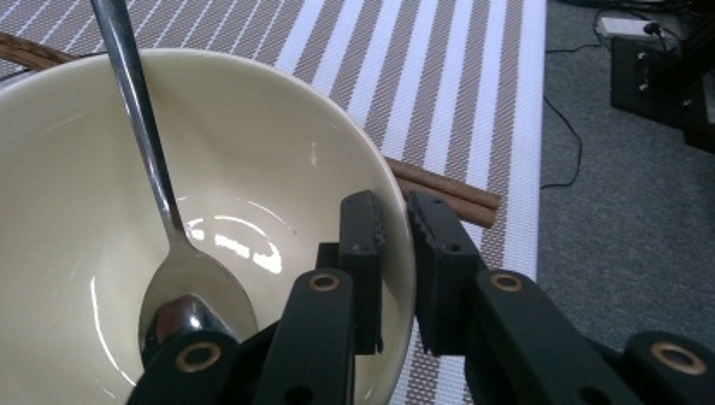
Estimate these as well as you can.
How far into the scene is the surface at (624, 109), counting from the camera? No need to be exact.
1107 mm
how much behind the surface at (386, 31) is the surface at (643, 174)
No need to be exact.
803 mm
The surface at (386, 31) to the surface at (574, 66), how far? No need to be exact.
1194 mm
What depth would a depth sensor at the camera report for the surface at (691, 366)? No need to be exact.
54 mm
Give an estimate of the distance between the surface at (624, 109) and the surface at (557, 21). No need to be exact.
374 mm
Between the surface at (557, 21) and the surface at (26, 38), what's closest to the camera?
the surface at (26, 38)
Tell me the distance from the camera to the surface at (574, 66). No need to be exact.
1163 mm
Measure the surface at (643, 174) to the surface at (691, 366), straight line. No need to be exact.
1229 mm
